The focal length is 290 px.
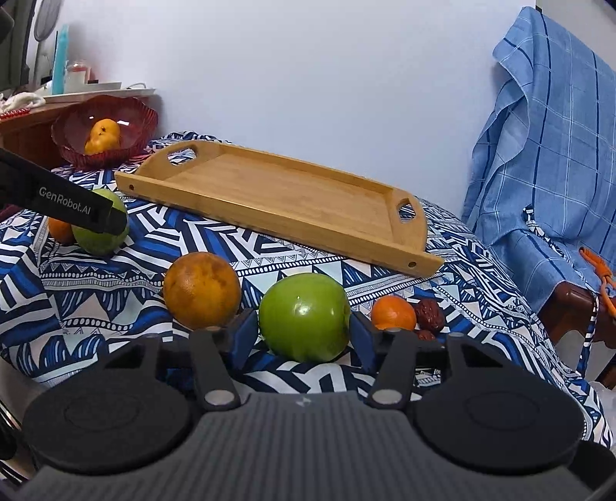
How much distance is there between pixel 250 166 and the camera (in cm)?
46.0

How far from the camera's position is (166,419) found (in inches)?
1.79

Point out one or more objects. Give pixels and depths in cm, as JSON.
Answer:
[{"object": "large orange", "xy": [201, 295], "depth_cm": 15.7}]

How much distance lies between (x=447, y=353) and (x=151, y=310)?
0.166m

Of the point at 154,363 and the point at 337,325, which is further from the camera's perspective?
the point at 337,325

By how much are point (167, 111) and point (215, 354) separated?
88.0 centimetres

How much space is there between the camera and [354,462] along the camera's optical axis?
1.52 inches

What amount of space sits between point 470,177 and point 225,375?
828 millimetres

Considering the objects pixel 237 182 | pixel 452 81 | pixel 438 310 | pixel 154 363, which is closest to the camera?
pixel 154 363

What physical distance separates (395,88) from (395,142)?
0.475 feet

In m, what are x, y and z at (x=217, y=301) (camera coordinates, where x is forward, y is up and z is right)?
(0.162, -0.033, -0.052)

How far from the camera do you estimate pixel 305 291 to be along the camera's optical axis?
0.138 meters

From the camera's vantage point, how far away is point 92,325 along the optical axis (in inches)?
5.20

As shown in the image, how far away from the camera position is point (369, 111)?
0.669m

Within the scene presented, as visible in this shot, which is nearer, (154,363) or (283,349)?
(154,363)

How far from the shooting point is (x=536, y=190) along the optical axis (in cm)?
54.3

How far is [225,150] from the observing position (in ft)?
1.646

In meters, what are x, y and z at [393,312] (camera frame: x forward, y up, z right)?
(0.195, -0.048, 0.063)
